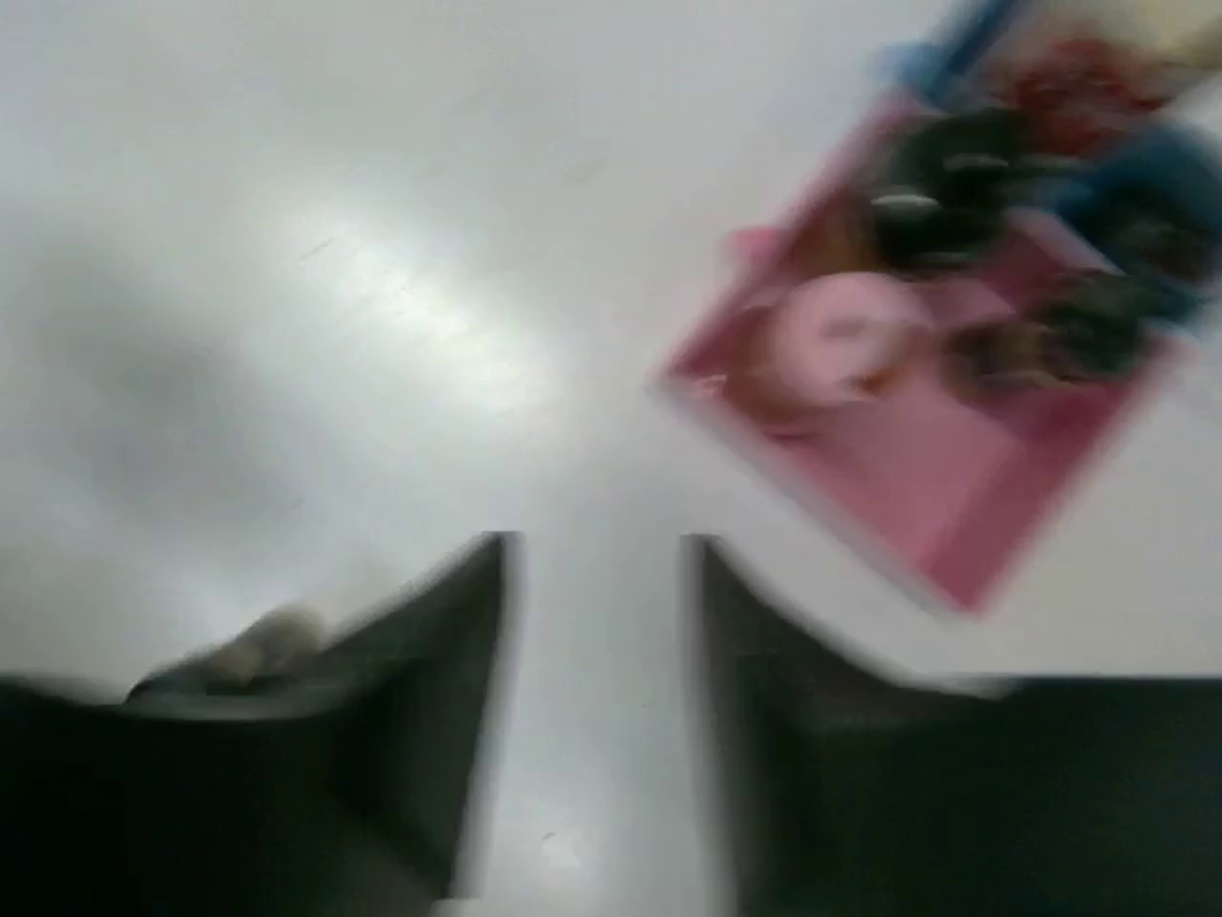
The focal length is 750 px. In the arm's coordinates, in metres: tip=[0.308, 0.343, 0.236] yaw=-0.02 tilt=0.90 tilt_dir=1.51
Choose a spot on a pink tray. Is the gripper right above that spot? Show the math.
Pink tray: pixel (944, 486)
Spot straight below the gripper: (597, 505)
Offset right in the image ≈ 0.175 m
Offset up in the image ≈ 0.009 m
Image right, in the arm's axes = (cos(yaw), sin(yaw)) = (cos(-0.02), sin(-0.02)) = (1.000, -0.020)
Image up, in the arm's axes = (-sin(yaw), cos(yaw)) = (0.020, 1.000)
Move = offset right * image right + offset up * image up = 0.175 * (1.000, -0.020) + 0.009 * (0.020, 1.000) = (0.175, 0.005) m
New position = tip + move = (0.308, 0.343) + (0.175, 0.005) = (0.483, 0.348) m
Length of the move = sqrt(0.175^2 + 0.005^2) = 0.175 m
Lined up (within 0.02 m)? 0.175 >= 0.02, so no
